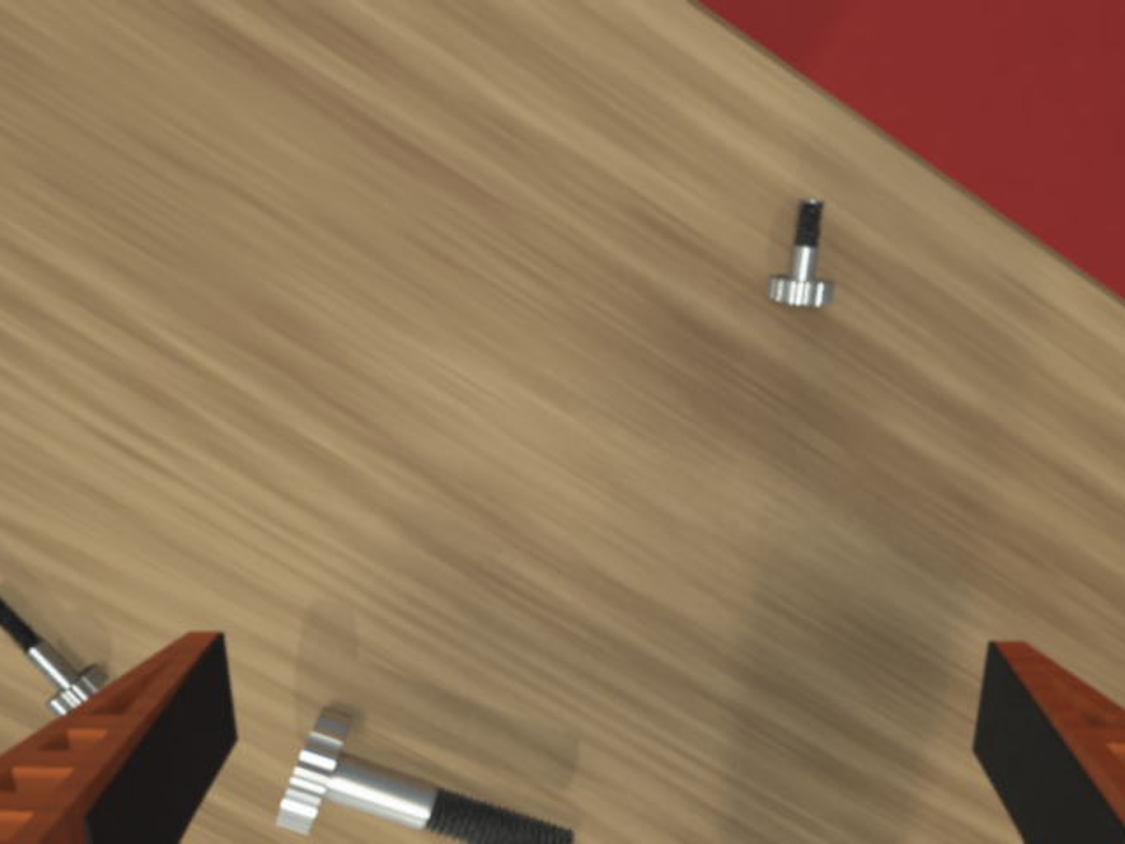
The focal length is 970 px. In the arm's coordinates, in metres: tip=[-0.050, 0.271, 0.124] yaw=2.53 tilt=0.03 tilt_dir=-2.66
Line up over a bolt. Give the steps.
Bolt: pixel (804, 262)
Where the gripper would land: (596, 381)
Offset right in the picture ≈ 0.059 m
Offset up in the picture ≈ 0.039 m
Picture right, in the arm's axes = (cos(yaw), sin(yaw)) = (cos(2.53), sin(2.53)) = (-0.819, 0.574)
Picture up, in the arm's axes = (-sin(yaw), cos(yaw)) = (-0.574, -0.819)
Move = offset right × picture right + offset up × picture up = 0.059 × (-0.819, 0.574) + 0.039 × (-0.574, -0.819) = (-0.071, 0.002) m
Target = tip + move = (-0.050, 0.271) + (-0.071, 0.002) = (-0.121, 0.273) m
Distance to move = √((-0.071)² + 0.002²) = 0.071 m
Lined up to begin with (within 0.02 m)? 0.071 ≥ 0.02, so no
